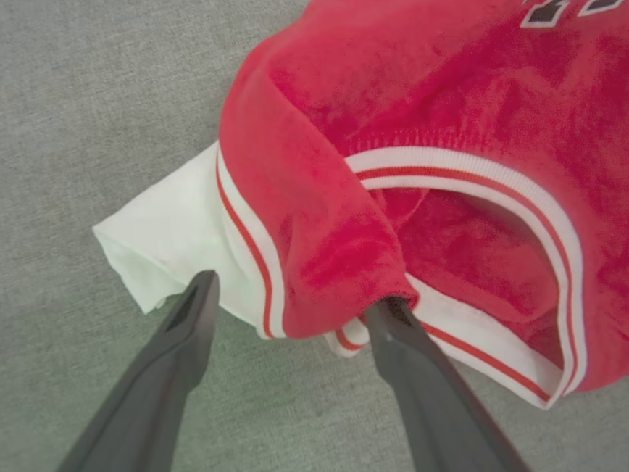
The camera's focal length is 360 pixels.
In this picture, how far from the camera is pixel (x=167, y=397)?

6.7 cm

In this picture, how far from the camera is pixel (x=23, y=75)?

15.7 cm

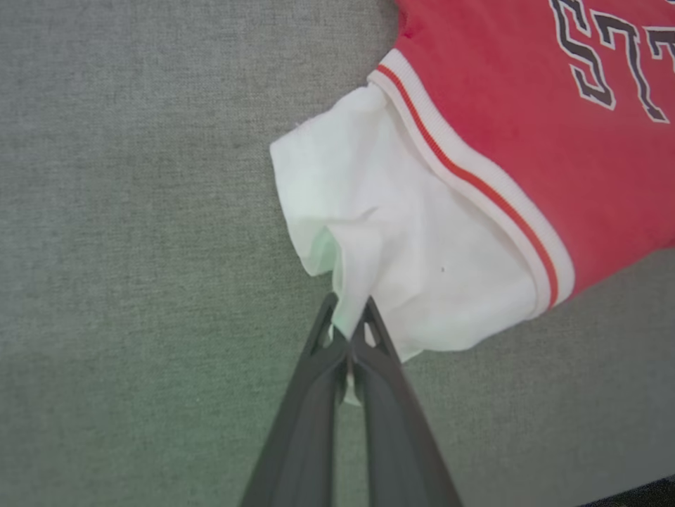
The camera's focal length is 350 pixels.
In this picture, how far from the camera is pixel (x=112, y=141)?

13.2 cm

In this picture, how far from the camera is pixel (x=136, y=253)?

13.0 cm

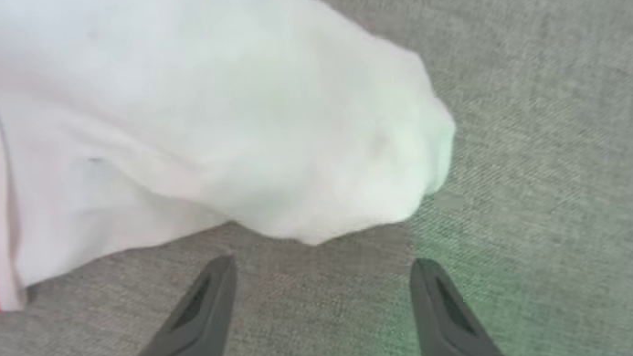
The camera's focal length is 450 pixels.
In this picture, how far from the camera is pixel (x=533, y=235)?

11.8 cm

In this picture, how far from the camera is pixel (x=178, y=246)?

10.8 cm

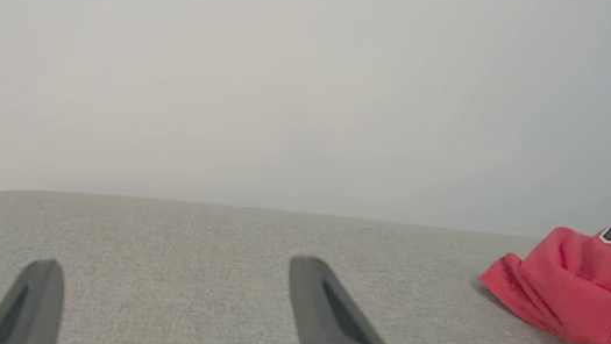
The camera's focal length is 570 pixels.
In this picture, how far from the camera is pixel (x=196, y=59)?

62.1 cm

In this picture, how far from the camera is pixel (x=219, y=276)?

40.0 cm

